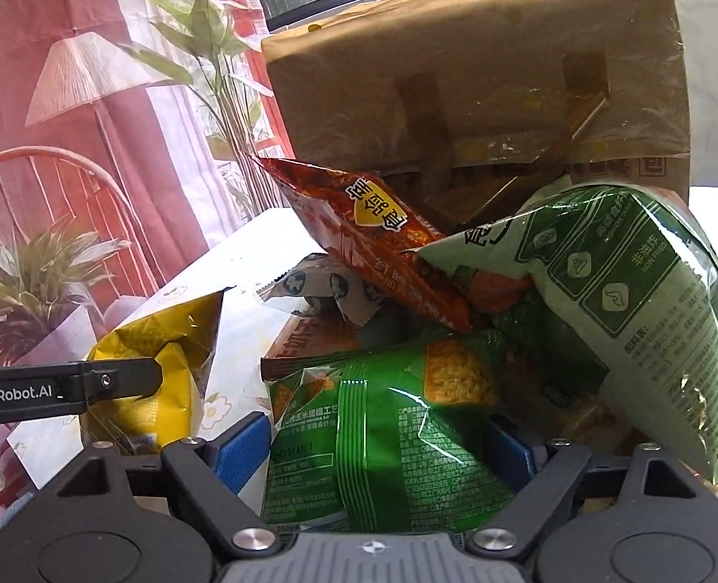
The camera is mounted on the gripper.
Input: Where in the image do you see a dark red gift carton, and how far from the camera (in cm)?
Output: I'd need a view that shows the dark red gift carton, and this one doesn't.
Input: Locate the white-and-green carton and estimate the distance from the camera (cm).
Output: I don't see any white-and-green carton in this image.
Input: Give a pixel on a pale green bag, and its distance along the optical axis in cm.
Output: column 624, row 310, 12 centimetres
